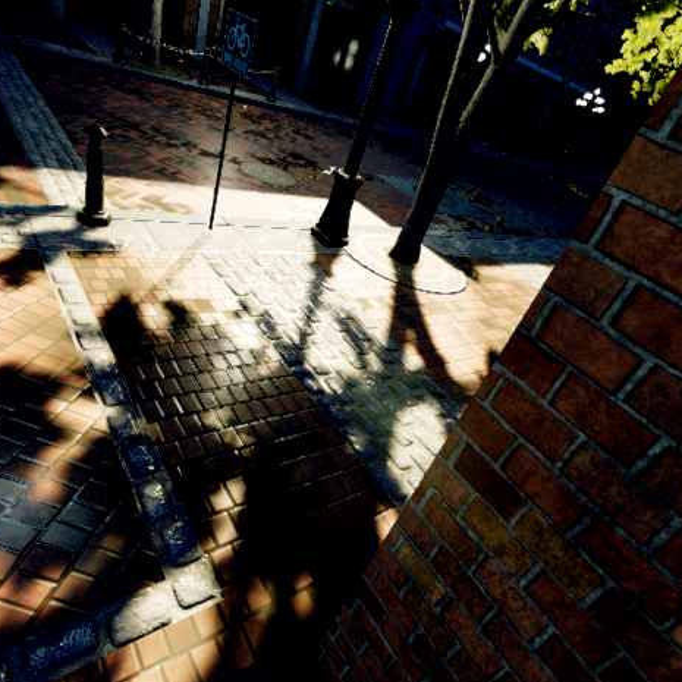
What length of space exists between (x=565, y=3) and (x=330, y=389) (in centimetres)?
428

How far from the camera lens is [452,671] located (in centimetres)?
134

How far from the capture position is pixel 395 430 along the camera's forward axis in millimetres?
3431

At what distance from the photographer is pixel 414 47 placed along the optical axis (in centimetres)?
1952

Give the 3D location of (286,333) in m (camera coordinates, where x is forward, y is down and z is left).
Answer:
(4.04, -0.06, 0.47)

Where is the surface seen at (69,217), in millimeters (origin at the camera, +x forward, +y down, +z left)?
(4518, -1158, 2571)

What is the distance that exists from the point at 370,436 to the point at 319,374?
692 millimetres

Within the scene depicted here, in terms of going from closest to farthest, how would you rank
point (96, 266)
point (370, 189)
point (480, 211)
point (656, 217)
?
point (656, 217)
point (96, 266)
point (370, 189)
point (480, 211)

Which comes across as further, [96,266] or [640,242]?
[96,266]

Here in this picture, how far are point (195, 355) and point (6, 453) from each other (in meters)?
1.35

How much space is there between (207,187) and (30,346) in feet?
14.3

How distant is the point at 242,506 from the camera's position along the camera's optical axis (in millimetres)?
2536

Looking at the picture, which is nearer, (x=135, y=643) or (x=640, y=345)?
(x=640, y=345)

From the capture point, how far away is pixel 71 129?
6.95 meters

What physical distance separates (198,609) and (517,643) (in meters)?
1.43

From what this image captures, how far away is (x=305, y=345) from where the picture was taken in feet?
13.1

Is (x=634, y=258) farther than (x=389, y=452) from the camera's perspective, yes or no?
No

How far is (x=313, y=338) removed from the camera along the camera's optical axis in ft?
13.5

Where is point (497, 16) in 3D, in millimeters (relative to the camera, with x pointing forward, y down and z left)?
(5383, -3576, -1740)

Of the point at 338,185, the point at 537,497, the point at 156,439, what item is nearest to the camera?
the point at 537,497

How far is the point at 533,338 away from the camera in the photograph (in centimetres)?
105

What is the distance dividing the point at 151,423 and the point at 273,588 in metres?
1.23

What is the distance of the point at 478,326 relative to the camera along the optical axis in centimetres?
549
